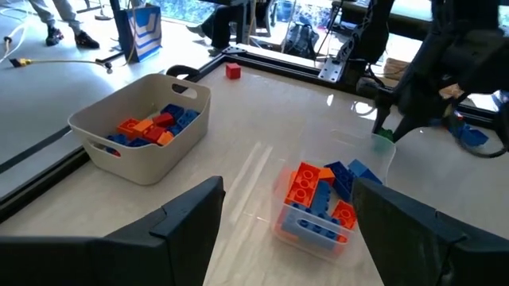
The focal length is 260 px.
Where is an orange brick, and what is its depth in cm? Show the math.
Pixel: (144, 126)
Edges: (134, 134), (150, 120)
Size in pixels = √((150 - 134)² + (134 - 120)²) = 21 px
Physical size ≈ 3.7 cm
Depth = focal length · physical size / size in pixels = 260 · 3.7 / 21 = 45.8 cm
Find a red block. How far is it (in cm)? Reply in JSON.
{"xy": [232, 67], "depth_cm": 67.2}
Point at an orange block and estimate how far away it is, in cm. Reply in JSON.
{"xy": [165, 139], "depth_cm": 40.8}
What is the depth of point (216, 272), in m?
0.297
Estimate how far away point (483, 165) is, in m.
0.495
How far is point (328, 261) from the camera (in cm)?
32.0
